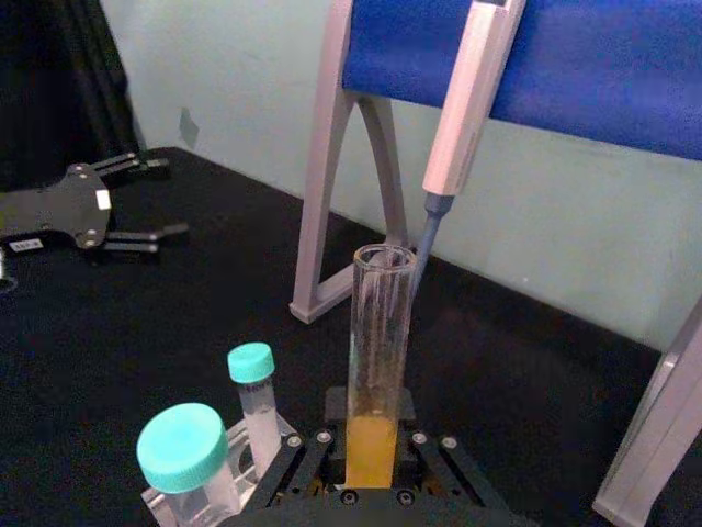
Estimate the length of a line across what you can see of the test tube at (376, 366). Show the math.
Physical span ≈ 1.6 cm
Edges: (350, 365), (403, 368)
Apparent span = √((403 − 350)² + (368 − 365)²) = 53 px
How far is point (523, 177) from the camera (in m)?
0.39
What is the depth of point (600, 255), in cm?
37.2
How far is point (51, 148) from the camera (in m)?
0.83
